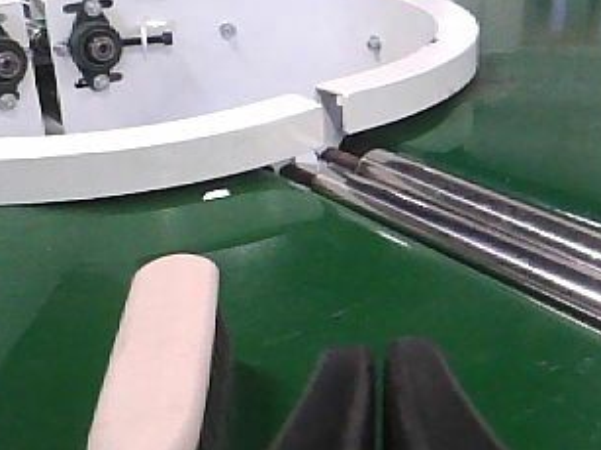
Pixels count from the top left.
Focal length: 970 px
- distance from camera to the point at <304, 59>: 112.8 centimetres
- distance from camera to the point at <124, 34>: 113.8 centimetres
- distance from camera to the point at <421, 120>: 77.4 centimetres
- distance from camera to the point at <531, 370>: 43.6 centimetres
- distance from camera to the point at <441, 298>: 50.1 centimetres
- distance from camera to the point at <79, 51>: 111.8 centimetres
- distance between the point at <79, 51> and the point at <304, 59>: 25.6 centimetres
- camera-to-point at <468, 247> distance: 55.5 centimetres
